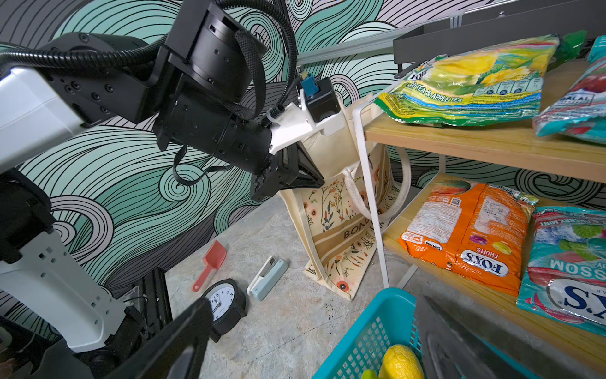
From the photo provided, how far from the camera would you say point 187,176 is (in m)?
0.690

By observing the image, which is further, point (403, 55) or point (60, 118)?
point (403, 55)

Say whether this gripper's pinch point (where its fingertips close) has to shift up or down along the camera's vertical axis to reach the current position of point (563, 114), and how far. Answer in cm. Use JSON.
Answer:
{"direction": "up", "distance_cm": 9.2}

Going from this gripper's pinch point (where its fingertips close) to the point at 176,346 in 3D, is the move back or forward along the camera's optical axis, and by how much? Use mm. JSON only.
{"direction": "back", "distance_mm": 28}

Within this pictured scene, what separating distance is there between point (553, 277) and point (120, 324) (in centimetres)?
60.4

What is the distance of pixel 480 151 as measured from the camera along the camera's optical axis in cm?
16.5

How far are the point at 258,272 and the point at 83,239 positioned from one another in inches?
19.24

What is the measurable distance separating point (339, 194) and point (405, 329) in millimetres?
230

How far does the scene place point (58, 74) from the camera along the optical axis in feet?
0.543

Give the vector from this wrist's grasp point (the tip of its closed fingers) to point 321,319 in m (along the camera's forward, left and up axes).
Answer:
(0.335, -0.022, -0.202)

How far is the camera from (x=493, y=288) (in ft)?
0.780

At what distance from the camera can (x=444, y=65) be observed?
0.205 metres

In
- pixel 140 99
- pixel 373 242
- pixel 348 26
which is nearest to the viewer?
pixel 140 99

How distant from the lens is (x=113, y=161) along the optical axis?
1.864 feet

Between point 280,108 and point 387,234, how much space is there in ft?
0.789

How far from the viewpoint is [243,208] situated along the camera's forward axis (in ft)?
2.754

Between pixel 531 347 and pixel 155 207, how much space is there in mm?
888

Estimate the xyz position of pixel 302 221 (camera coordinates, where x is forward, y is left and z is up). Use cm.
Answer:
(39.5, 1.6, -6.1)

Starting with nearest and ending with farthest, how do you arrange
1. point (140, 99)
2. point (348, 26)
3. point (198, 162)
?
1. point (140, 99)
2. point (348, 26)
3. point (198, 162)

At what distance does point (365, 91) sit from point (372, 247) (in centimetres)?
43.7

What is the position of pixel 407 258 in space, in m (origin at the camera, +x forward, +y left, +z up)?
(0.306, -0.138, -0.096)

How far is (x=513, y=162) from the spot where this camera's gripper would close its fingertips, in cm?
17.0

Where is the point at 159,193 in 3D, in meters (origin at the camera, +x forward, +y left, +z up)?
(0.653, 0.467, -0.022)

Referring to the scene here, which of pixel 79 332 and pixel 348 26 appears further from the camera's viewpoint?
pixel 348 26

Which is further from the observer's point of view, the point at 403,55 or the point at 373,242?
the point at 373,242

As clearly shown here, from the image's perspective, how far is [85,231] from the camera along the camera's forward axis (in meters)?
0.569

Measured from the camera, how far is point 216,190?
75.5 centimetres
